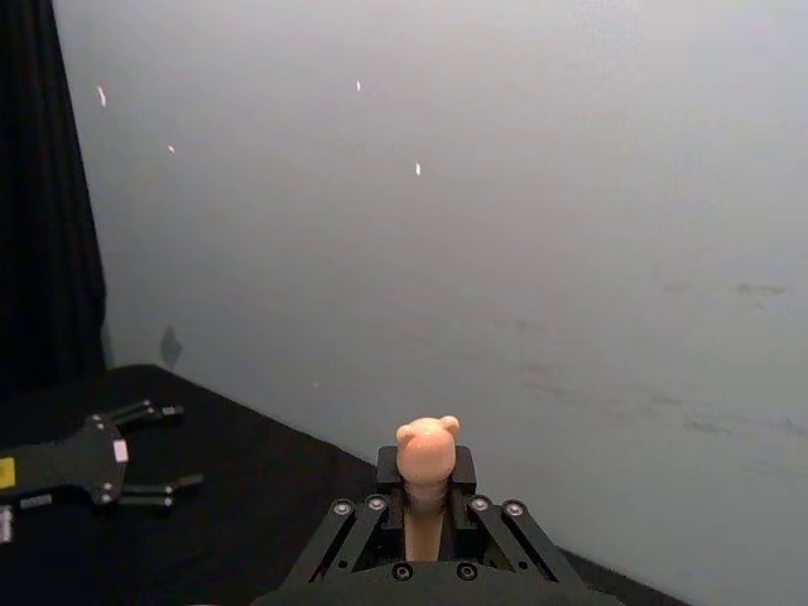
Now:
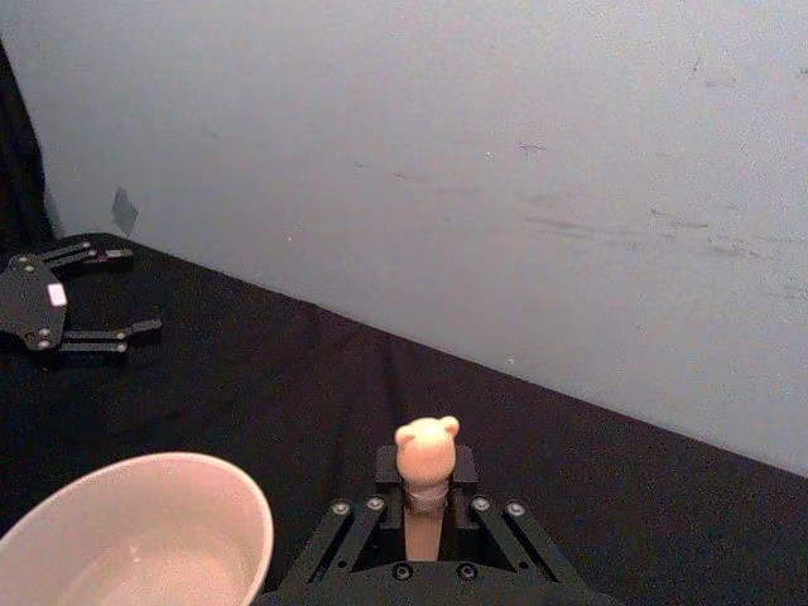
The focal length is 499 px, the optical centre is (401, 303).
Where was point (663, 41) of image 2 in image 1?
[629, 253]
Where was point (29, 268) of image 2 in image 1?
[100, 426]
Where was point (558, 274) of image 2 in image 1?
[557, 435]
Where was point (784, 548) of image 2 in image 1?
out of view
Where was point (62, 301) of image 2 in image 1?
[124, 456]
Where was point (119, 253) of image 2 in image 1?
[172, 410]
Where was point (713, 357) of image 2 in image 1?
[705, 524]
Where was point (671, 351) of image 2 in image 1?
[664, 515]
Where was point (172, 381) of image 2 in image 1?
[202, 522]
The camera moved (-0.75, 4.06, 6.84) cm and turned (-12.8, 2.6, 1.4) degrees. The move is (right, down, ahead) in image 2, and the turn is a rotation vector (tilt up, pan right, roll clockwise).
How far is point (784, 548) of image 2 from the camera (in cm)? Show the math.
Same point in image 1: out of view, so can't triangulate
Depth ≈ 33.2 cm
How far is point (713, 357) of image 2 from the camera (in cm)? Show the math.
Same point in image 1: (705, 524)
Lens distortion: small
Corrected for the turn = (705, 524) rotated by (12.8, -2.6, -1.4) degrees = (660, 391)
Shift in x = 660 - 713 = -53 px
Pixels from centre = 660 - 401 = 259 px
Depth = (focal length · move right - pixels from centre · move ahead) / shift = (499 · (-0.75) - 259 · 6.84) / (-53) = (-374.25 - 1771.56) / (-53) = -2145.81 / (-53) = 40.5 cm
